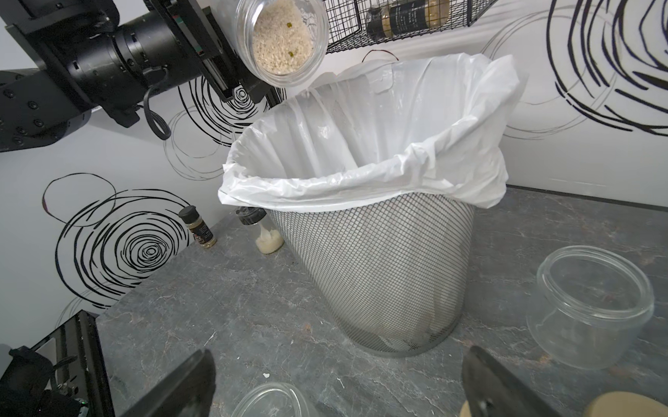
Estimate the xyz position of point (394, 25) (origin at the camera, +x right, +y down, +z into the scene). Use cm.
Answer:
(8.3, -23.2, 35.2)

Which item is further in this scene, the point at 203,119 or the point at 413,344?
the point at 203,119

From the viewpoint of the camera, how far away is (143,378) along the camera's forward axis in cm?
44.2

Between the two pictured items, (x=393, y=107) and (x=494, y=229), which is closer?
(x=393, y=107)

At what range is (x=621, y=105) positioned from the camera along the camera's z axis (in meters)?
0.372

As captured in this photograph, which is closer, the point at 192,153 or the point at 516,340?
the point at 516,340

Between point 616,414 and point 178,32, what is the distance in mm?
508

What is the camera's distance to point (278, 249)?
58.3 cm

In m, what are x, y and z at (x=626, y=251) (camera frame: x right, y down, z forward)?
(0.409, 0.056, 0.346)

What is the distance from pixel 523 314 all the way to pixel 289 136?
15.00 inches

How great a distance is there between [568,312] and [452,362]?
141 mm

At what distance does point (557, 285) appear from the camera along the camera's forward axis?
0.252m

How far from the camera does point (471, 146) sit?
17.2 cm

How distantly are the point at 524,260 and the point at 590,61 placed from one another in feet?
0.946

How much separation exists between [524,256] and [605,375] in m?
0.158

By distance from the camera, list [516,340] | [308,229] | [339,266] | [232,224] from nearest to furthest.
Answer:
[308,229] < [339,266] < [516,340] < [232,224]

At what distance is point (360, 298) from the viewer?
25.9cm

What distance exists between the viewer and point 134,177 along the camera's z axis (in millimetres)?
664

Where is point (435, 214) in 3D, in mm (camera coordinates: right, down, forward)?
(80, 4, 200)

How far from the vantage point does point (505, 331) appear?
0.322 meters

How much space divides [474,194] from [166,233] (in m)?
0.802

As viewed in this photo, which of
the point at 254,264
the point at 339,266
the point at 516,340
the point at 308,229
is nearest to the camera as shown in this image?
the point at 308,229

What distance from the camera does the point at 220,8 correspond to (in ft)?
0.754
